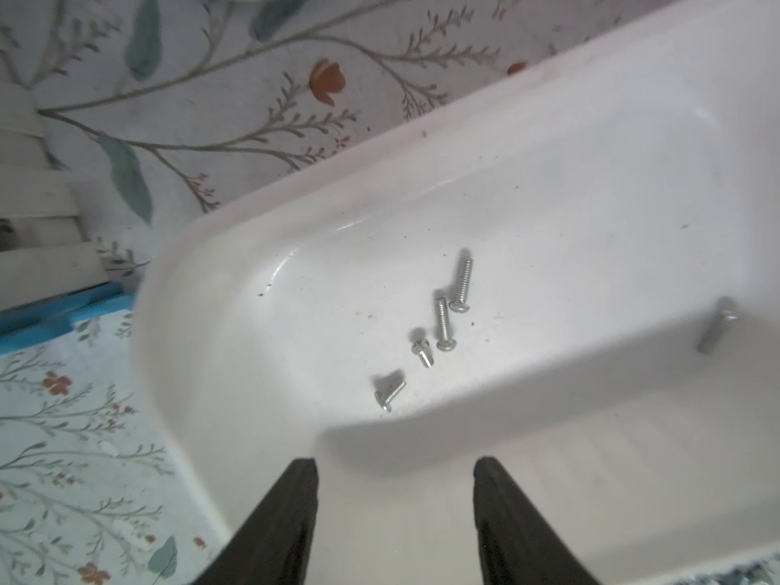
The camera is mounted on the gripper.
Input: Please say if the small silver screw near (x=447, y=344) is on the left or right of the tool.
Output: Right
Input: Measured only along the gripper's pointing direction, how far away from the fingertips is the small silver screw near (x=447, y=344) in centimetres?
Output: 6.6 cm
